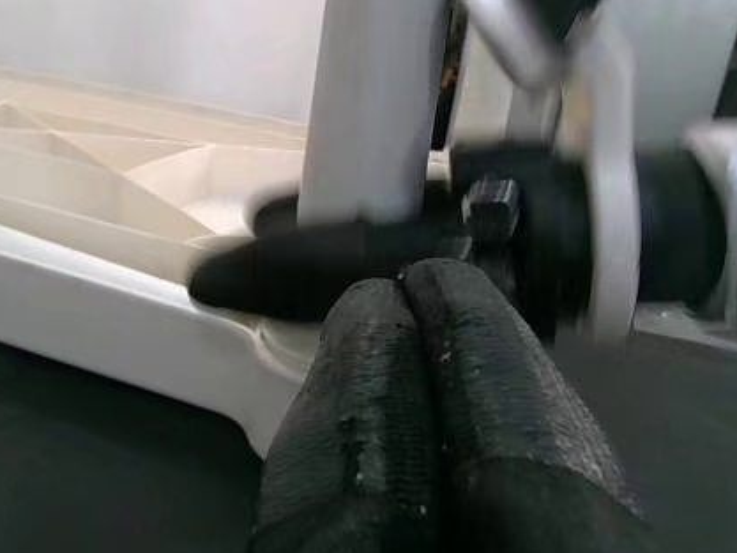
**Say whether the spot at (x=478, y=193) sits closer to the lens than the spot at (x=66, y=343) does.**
yes

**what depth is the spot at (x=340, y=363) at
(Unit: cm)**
~7.3 centimetres

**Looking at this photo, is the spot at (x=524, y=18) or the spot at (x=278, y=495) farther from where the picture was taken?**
the spot at (x=524, y=18)

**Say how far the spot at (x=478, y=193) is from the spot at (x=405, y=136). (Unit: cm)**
~2.9 centimetres

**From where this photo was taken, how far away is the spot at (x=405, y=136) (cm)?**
~20.9 centimetres

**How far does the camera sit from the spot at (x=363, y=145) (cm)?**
~20.9 centimetres

